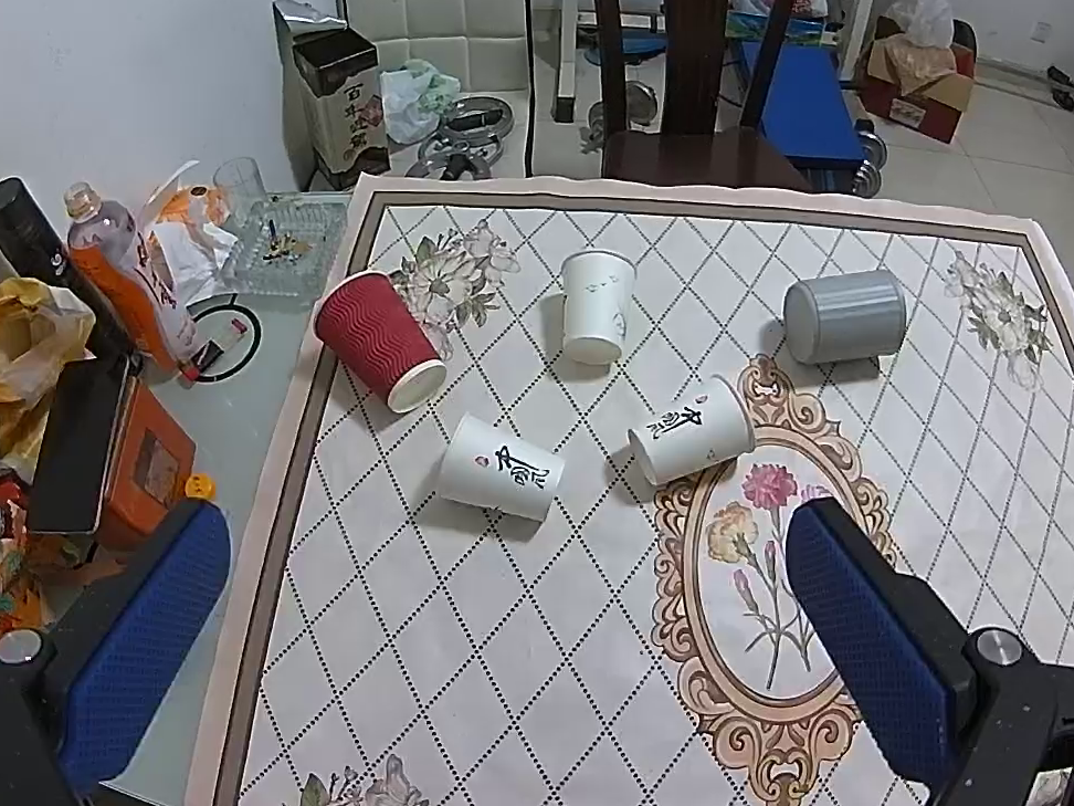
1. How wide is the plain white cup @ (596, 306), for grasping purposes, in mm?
About 58 mm, judging by the image.
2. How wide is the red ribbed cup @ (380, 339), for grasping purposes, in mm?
About 73 mm, judging by the image.
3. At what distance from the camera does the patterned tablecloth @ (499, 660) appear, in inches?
About 17.8 in from the camera.
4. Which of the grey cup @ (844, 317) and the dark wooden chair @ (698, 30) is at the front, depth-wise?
Going with the grey cup.
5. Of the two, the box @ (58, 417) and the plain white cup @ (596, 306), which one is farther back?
It would be the plain white cup.
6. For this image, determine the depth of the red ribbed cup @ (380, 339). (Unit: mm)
Looks like 563 mm.
